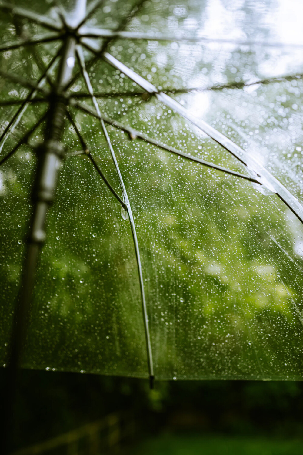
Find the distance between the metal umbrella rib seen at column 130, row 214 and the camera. 0.476 meters.
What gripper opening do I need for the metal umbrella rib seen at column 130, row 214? 0.003 meters.
